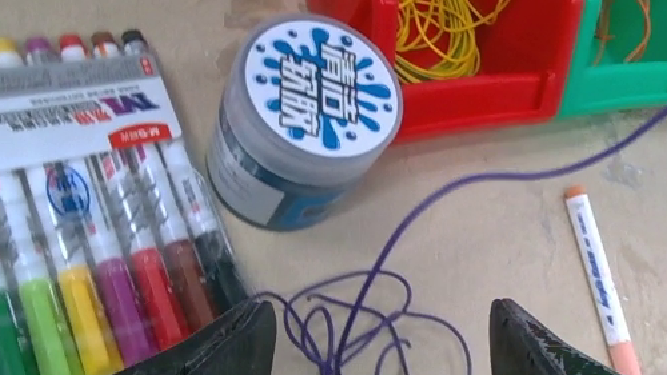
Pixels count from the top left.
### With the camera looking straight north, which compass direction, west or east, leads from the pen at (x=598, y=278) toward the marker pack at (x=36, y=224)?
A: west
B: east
A: west

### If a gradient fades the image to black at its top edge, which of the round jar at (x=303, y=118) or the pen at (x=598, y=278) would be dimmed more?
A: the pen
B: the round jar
B: the round jar

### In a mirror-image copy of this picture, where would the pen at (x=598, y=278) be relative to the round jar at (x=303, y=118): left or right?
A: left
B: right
A: left

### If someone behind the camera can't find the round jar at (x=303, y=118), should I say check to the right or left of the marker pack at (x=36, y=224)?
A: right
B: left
A: right

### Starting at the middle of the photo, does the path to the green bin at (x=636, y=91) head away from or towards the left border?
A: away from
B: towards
A: away from

